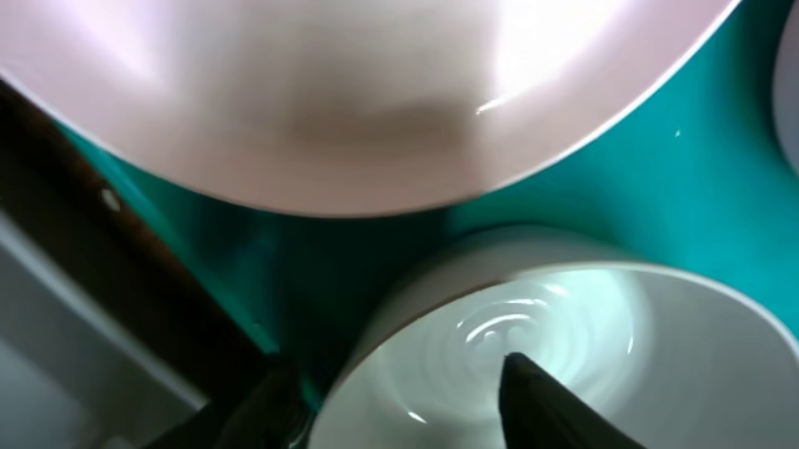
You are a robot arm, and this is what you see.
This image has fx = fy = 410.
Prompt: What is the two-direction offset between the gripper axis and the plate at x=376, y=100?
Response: Left by 5 millimetres; up by 56 millimetres.

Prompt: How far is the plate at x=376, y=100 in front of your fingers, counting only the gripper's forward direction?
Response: 33 millimetres.

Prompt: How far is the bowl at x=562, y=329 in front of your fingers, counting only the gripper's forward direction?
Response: 34 millimetres.

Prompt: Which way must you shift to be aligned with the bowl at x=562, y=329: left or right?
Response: Right.

